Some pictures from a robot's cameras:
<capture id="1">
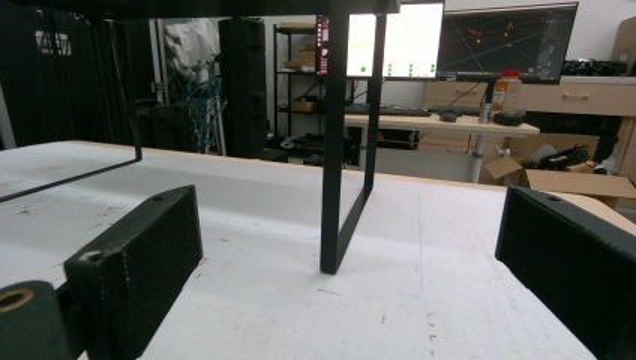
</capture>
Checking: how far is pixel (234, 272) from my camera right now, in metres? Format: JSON {"value_m": 0.23}
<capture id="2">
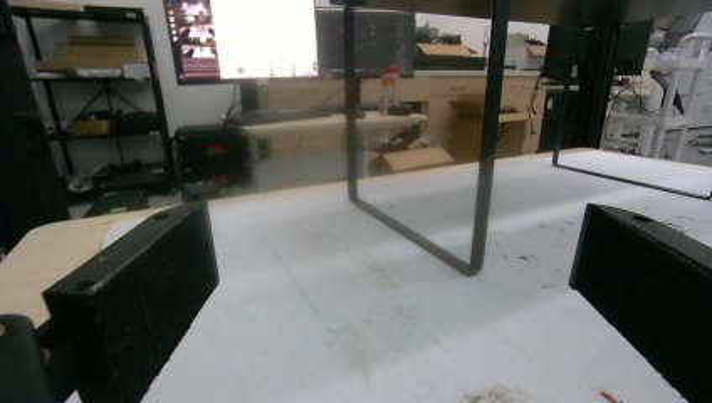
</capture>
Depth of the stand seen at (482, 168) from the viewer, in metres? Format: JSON {"value_m": 0.23}
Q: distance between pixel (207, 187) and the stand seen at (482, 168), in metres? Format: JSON {"value_m": 1.55}
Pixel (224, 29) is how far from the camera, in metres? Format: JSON {"value_m": 1.47}
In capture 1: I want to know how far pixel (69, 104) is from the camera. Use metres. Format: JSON {"value_m": 1.66}
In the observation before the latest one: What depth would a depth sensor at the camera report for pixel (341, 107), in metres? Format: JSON {"value_m": 0.19}
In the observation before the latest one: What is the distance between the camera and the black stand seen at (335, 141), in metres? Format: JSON {"value_m": 0.20}
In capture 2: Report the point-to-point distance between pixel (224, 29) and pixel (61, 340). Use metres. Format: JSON {"value_m": 1.66}
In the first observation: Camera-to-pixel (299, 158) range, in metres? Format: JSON {"value_m": 2.87}
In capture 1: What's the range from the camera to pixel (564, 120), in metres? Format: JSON {"value_m": 2.15}
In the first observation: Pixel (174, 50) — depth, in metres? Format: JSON {"value_m": 2.36}
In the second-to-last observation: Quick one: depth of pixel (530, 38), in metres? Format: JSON {"value_m": 1.38}
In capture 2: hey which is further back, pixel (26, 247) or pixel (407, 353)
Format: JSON {"value": "pixel (26, 247)"}
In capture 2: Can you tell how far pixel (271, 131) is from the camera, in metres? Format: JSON {"value_m": 1.34}
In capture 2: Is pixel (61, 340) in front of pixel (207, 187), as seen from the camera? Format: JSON {"value": true}
